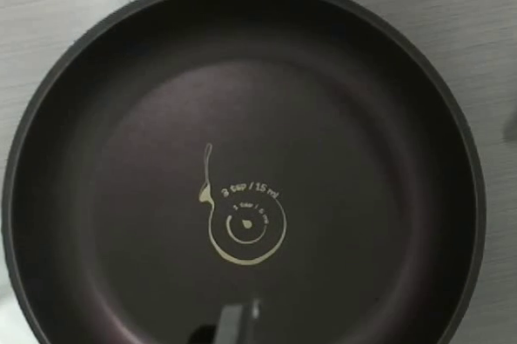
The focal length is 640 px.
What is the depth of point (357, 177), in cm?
47.0
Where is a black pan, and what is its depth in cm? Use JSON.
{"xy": [244, 166], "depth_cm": 46.4}
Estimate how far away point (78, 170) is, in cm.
45.6
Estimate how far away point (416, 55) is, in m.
0.409
